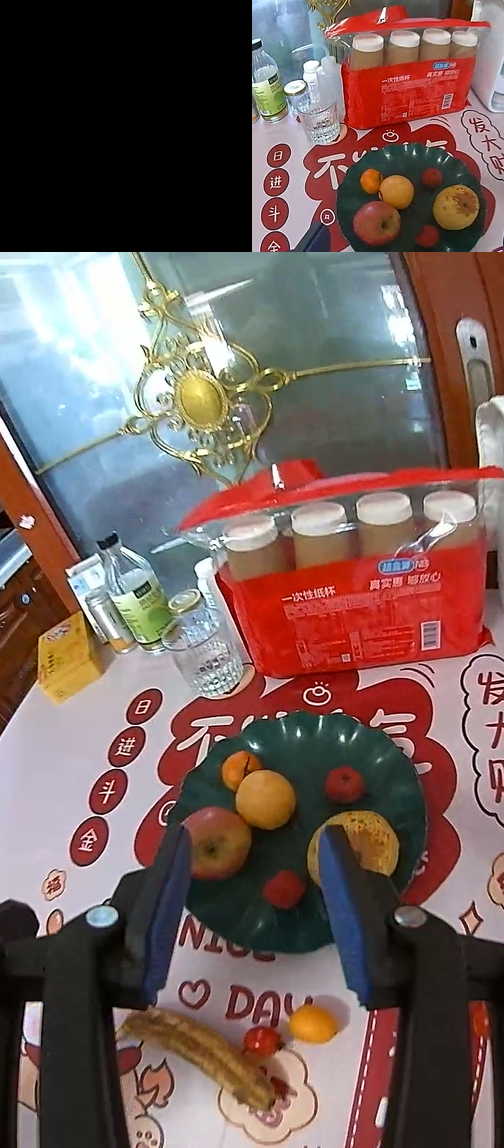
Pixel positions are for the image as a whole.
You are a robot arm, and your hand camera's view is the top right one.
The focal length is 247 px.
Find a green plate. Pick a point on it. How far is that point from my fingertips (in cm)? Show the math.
Where the fingertips would meet: pixel (413, 224), depth ≈ 13.1 cm
Green plate: pixel (456, 250), depth ≈ 34.6 cm
Forward = object depth − fingertip depth = 34.6 − 13.1 = 21.5 cm
Right of the fingertips ≈ 6.3 cm
Down from the fingertips ≈ 9.8 cm
Total distance = √(forward² + right² + down²) = √(21.5² + 6.3² + 9.8²) = 24.5 cm
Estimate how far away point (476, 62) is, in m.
0.56
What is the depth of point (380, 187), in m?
0.37
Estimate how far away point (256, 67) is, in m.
0.42
